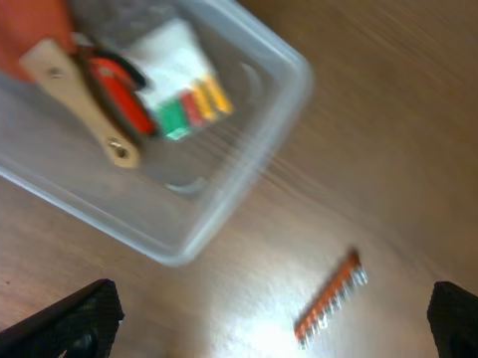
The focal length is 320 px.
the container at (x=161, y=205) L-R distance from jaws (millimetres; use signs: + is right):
-116
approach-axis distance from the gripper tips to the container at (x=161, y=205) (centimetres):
22
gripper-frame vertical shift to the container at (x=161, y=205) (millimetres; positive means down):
96
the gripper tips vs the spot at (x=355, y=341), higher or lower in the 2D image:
higher
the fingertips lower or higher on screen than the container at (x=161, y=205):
lower
